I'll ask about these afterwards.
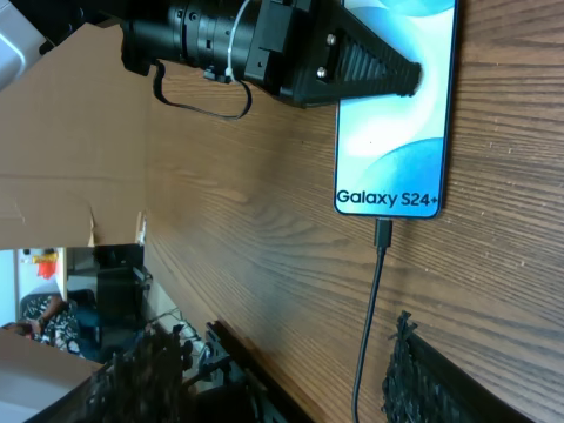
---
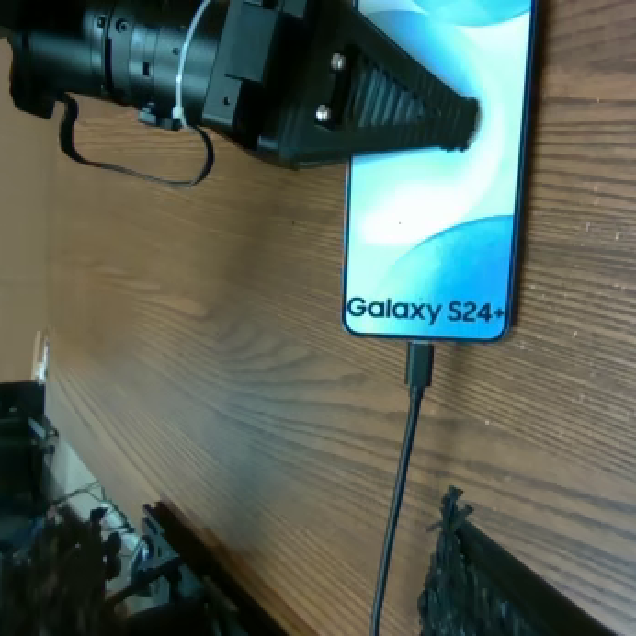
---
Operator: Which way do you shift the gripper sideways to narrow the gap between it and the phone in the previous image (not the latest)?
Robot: Right
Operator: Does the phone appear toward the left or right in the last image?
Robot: Right
